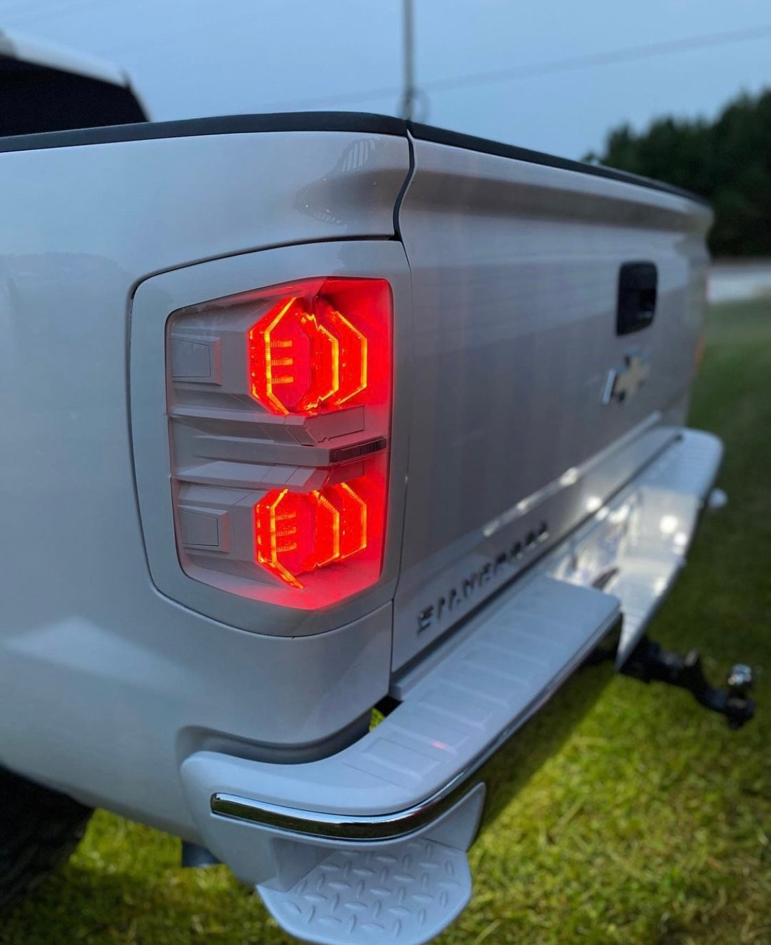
From the look of it, the smoked taillight housing at [285, 439] is 1.48 m from the camera.
Of the hitch ball mount at [695, 679] and the truck tailgate at [529, 361], the one with the larger depth is the hitch ball mount.
Side to side, the width of the hitch ball mount at [695, 679] is about 0.07 m.
